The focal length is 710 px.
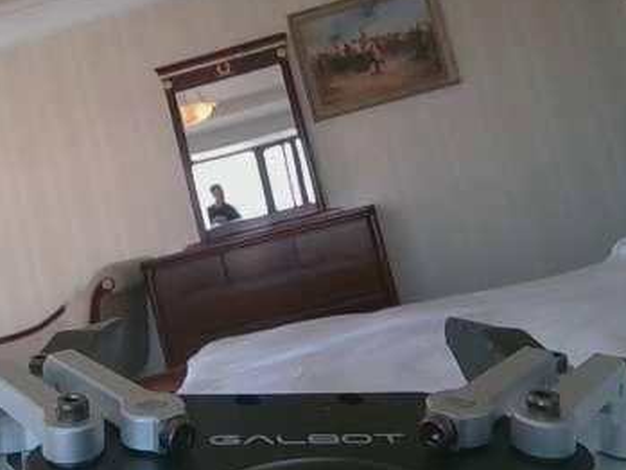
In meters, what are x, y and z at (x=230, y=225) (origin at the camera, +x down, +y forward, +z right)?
(-0.057, 3.868, -0.455)

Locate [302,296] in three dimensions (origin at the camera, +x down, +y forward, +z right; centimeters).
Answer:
(29.0, 342.3, -5.7)

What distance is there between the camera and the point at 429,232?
3.864 metres

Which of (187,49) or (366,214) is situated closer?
(366,214)

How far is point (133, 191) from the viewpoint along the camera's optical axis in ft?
12.896

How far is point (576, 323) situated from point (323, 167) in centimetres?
274.8

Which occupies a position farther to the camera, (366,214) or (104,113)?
(104,113)

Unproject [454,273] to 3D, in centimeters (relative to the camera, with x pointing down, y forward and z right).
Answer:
(19.7, 386.6, 74.3)

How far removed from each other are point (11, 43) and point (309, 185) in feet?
6.366

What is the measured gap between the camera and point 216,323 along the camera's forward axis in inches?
135.61

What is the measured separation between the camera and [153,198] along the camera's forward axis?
12.882 ft

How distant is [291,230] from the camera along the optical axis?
3413mm

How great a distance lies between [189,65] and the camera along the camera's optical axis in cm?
378.7

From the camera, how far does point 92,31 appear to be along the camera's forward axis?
3902mm

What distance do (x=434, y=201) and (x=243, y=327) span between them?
4.064 feet

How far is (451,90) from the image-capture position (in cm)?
382.7

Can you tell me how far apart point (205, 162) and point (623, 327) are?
299.7 centimetres

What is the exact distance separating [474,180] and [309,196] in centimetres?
87.9

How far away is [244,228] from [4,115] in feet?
5.159

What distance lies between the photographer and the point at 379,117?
151.63 inches
